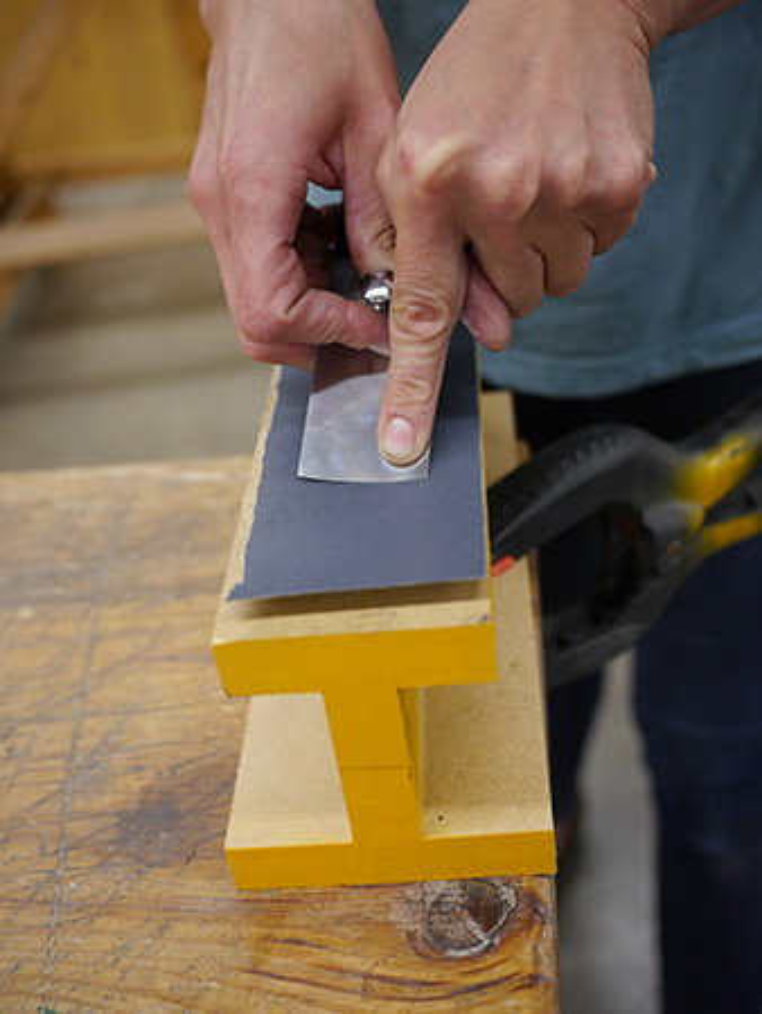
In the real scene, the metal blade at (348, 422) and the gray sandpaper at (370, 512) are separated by 46 millimetres, point to point.
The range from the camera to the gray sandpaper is 437 millimetres.
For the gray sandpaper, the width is 69 millimetres.
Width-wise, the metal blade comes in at 40 millimetres.
